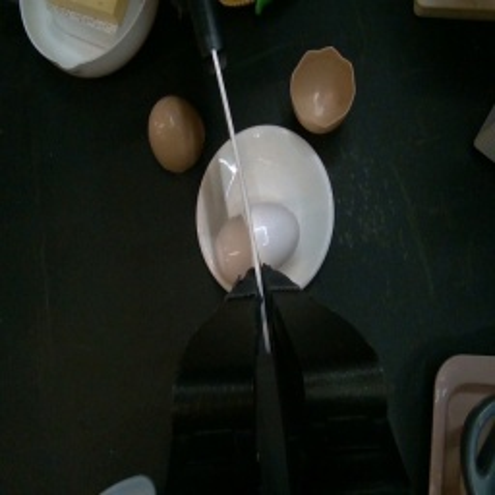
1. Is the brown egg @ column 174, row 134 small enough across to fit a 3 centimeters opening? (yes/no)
no
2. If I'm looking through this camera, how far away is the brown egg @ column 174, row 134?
Approximately 0.226 meters.
